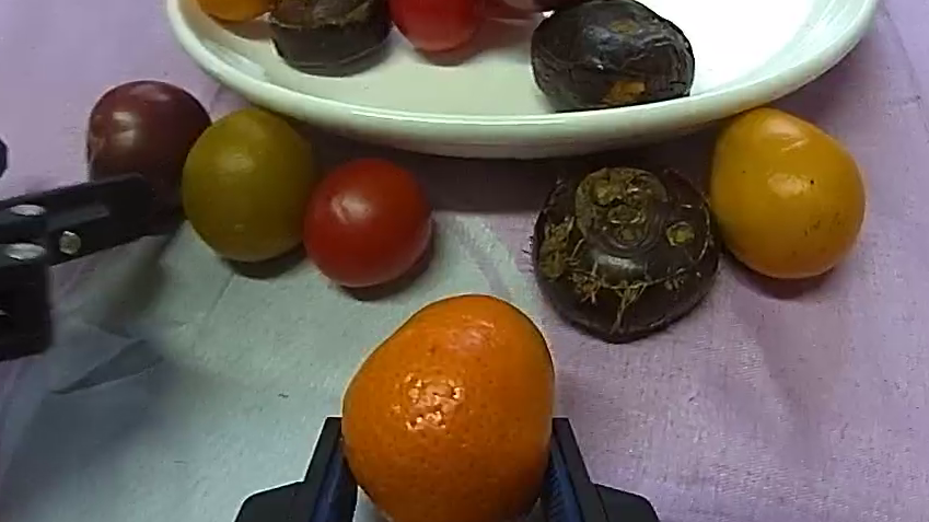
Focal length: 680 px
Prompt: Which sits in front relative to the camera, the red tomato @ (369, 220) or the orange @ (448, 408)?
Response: The orange is nearer.

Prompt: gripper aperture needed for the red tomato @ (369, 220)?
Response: Just about 3.0 centimetres.

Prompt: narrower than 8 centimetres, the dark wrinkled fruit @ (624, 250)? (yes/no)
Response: yes

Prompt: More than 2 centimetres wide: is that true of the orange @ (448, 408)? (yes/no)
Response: yes

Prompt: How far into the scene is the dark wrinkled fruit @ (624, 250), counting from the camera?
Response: 13.7 centimetres or so.

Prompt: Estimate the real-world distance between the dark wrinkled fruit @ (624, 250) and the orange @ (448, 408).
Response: Approximately 6.0 centimetres.

